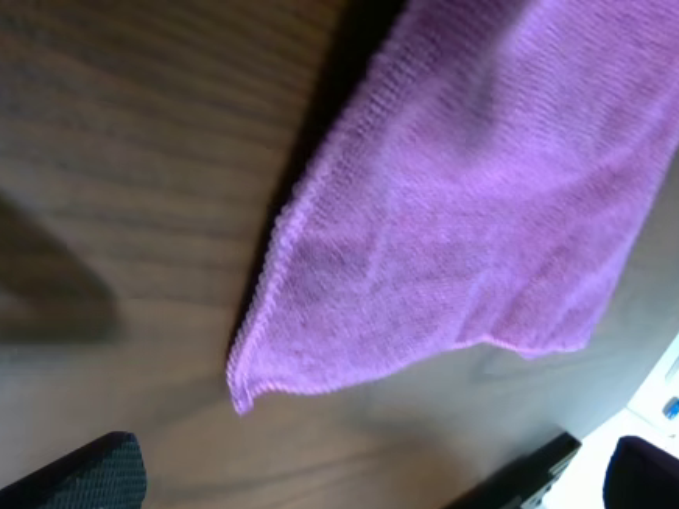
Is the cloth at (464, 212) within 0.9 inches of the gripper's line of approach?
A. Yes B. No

B.

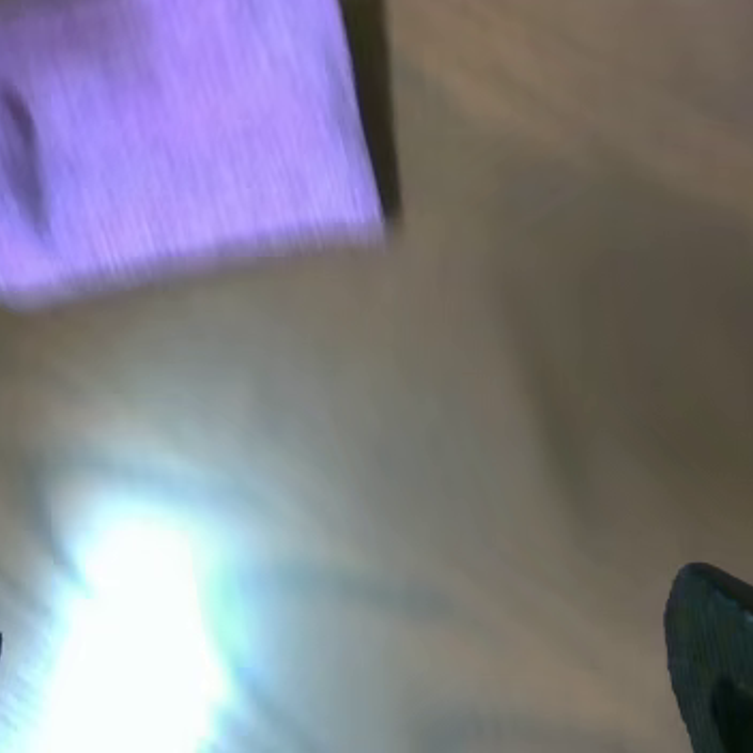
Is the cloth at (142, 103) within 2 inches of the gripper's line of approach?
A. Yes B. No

B.

